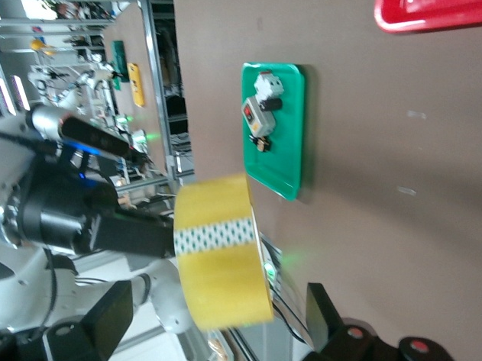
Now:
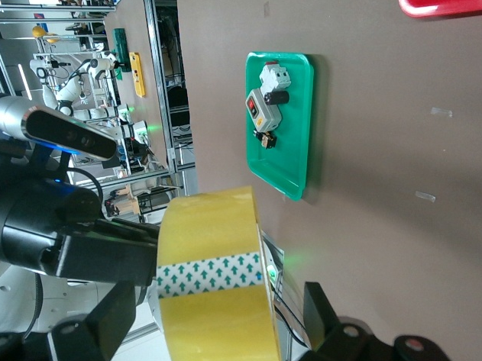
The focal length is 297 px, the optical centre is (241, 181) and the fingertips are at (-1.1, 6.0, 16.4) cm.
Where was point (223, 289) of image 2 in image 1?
[225, 247]
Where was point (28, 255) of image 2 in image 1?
[62, 236]
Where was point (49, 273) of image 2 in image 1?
[78, 252]
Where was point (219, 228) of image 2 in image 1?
[221, 202]
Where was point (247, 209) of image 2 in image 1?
[242, 189]
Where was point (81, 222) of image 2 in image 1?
[104, 209]
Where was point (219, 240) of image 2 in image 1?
[221, 210]
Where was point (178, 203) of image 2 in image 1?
[187, 188]
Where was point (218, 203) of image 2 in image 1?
[220, 186]
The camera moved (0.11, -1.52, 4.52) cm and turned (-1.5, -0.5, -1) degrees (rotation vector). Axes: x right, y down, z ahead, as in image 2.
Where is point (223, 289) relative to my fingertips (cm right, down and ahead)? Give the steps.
Match in image 1: (225, 247)
Lens distortion: small
Without the rotation = (225, 247) rotated by (1.5, 0.5, 1) degrees = (227, 239)
Shift in y = 239 - 289 = -50 px
Pixels from centre = 239 - 181 = 58 px
Depth = (focal length * move down - pixels from centre * move ahead) / shift = (297 * (-1.52) - 58 * 4.52) / (-50) = (-451.44 - 262.16) / (-50) = -713.6 / (-50) = 14.3 cm
Right of the camera = (x - centre x) * depth / focal length = (223 - 241) * 14.3 / 297 = -0.9 cm
Down from the camera = (y - centre y) * depth / focal length = (289 - 181) * 14.3 / 297 = 5.2 cm
Offset = (right, down, depth) - fingertips = (-0.9, 5.2, 14.3) - (-1.1, 6.0, 16.4) = (0.2, -0.8, -2.1) cm
Between the fingers? yes
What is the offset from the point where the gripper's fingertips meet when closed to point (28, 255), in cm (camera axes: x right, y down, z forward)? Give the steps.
Match in image 1: (62, 236)
Lens distortion: small
Without the rotation = (62, 236) rotated by (1.5, 0.5, 1) degrees = (65, 225)
Shift in x = 65 - 28 = 37 px
Pixels from centre = 65 - 241 = -176 px
Depth = (focal length * move right - pixels from centre * move ahead) / shift = (297 * 0.11 - (-176) * 4.52) / 37 = (32.67 - (-795.52)) / 37 = 828.19 / 37 = 22.4 cm
Right of the camera ~ -16.3 cm
Down from the camera ~ 5.7 cm
Offset = (right, down, depth) - fingertips = (-16.3, 5.7, 22.4) - (-1.1, 6.0, 16.4) = (-15.2, -0.3, 6.0) cm
Between the fingers? no
